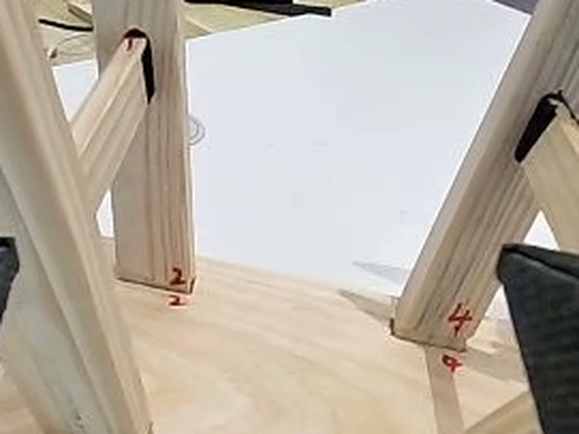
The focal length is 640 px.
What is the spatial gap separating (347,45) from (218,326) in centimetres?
50.2

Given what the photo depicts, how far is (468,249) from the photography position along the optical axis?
27.1 cm

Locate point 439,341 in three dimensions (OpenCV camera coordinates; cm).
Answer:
(6.9, 5.7, 29.9)

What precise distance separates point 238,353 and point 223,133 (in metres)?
0.257

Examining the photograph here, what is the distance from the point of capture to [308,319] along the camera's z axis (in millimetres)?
296

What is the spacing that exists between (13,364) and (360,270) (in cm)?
24.1

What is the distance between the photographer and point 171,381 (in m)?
0.251

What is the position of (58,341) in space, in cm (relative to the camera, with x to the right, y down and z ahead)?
(-5.9, 3.1, 16.1)

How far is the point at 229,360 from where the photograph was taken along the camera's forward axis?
26.6cm

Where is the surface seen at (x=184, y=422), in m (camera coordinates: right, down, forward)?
(-0.039, 0.077, 0.237)

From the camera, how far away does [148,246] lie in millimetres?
284

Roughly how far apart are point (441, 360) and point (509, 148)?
0.104 meters

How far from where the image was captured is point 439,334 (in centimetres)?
29.7

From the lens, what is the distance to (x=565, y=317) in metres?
0.083

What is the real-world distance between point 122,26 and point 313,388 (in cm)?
15.6

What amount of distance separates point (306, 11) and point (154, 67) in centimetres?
60.1

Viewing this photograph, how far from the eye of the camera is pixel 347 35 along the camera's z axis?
0.744 m

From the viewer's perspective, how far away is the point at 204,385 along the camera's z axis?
25.2 centimetres
